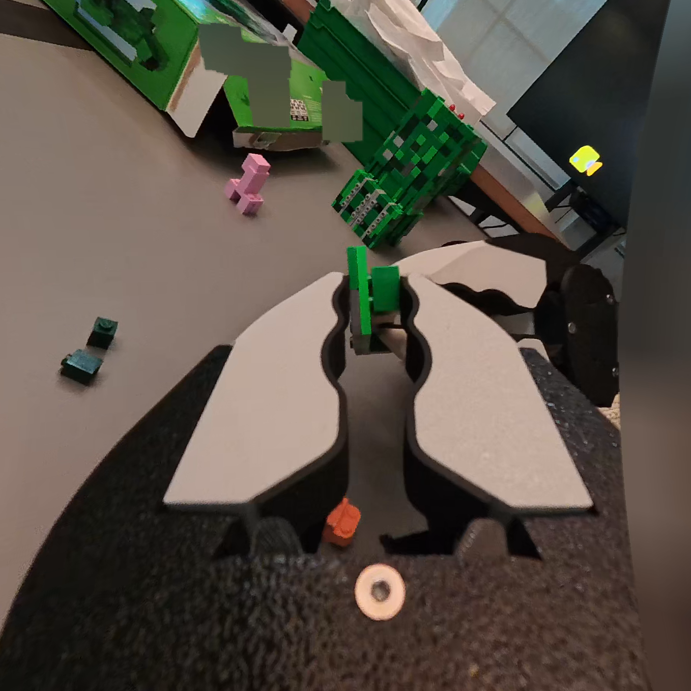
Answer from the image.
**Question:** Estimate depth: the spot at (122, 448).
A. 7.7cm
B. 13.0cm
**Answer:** A. 7.7cm

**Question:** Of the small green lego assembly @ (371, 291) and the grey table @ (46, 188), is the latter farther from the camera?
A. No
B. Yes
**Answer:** B. Yes

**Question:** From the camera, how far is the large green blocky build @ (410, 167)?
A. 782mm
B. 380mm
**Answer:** B. 380mm

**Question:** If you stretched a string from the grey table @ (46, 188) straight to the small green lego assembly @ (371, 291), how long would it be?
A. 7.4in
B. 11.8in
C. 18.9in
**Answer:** A. 7.4in

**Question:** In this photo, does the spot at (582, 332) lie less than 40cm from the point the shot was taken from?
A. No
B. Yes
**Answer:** B. Yes

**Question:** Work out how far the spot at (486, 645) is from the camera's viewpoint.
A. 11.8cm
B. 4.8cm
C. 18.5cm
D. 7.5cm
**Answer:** B. 4.8cm

